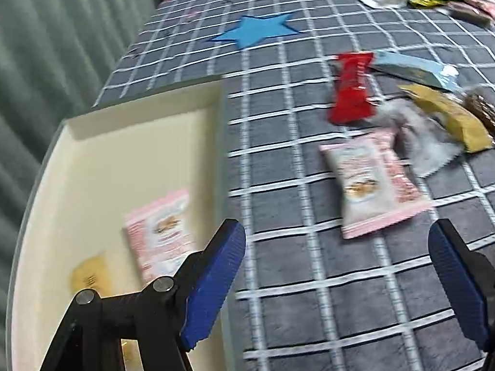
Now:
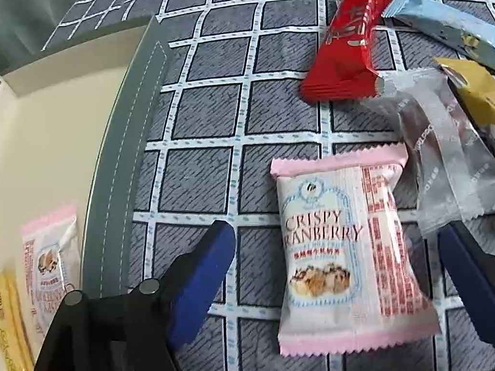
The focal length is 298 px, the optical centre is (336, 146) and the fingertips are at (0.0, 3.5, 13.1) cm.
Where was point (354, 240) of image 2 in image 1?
[376, 165]
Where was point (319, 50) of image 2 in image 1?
[331, 92]
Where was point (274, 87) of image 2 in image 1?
[309, 113]
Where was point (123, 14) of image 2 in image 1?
[175, 78]
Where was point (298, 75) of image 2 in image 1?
[322, 106]
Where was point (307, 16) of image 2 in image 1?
[317, 73]
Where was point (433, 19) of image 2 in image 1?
[394, 64]
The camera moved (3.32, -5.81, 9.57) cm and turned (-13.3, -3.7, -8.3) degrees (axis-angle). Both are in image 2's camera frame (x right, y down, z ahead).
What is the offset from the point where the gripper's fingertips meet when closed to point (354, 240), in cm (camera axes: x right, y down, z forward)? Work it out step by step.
Match in image 1: (376, 165)
Lens distortion: small
Without the rotation = (376, 165) rotated by (13.3, 3.7, 8.3) degrees = (398, 103)
Parallax in y = 103 - 240 = -137 px
Pixels from centre = 103 - 146 = -43 px
Depth = (focal length · move down - pixels from centre · move ahead) / parallax = (298 · (-5.81) - (-43) · 9.57) / (-137) = (-1731.38 - (-411.51)) / (-137) = -1319.87 / (-137) = 9.6 cm
Right of the camera ≈ 0.6 cm
Down from the camera ≈ 3.2 cm
Offset = (right, down, depth) - fingertips = (0.6, 3.2, 9.6) - (0.0, 3.5, 13.1) = (0.6, -0.3, -3.5) cm
Would closing now pinch that exact spot? maybe
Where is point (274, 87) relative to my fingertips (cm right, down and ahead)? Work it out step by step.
Match in image 1: (309, 113)
Lens distortion: small
Without the rotation = (309, 113) rotated by (13.3, 3.7, 8.3) degrees = (338, 38)
Parallax in x = 338 - 274 = 64 px
Pixels from centre = 338 - 336 = 2 px
Depth = (focal length · move right - pixels from centre · move ahead) / parallax = (298 · 3.32 - 2 · 9.57) / 64 = (989.36 - 19.14) / 64 = 970.22 / 64 = 15.2 cm
Right of the camera ≈ -3.3 cm
Down from the camera ≈ -3.1 cm
Offset = (right, down, depth) - fingertips = (-3.3, -3.1, 15.2) - (0.0, 3.5, 13.1) = (-3.3, -6.6, 2.1) cm
Would closing now pinch that exact spot? no
